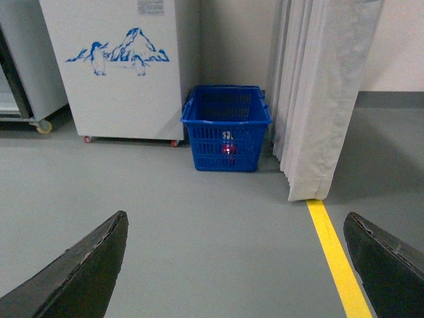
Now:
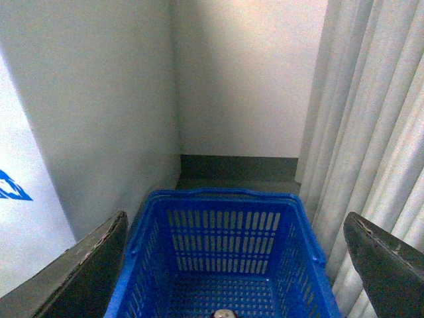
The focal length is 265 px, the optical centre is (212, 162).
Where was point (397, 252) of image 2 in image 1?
on the gripper
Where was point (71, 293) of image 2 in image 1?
on the gripper
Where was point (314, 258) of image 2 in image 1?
moved
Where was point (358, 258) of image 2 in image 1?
on the gripper
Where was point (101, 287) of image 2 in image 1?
on the gripper
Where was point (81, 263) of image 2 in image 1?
on the gripper
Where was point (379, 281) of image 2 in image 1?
on the gripper
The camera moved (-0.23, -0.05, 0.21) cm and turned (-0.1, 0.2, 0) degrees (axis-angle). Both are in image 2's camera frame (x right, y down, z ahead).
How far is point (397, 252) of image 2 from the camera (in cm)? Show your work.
In image 1: it moves with the camera, so can't triangulate
Estimated depth ≈ 7.6 cm
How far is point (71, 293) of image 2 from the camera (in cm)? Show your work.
In image 1: it moves with the camera, so can't triangulate
Estimated depth ≈ 6.7 cm
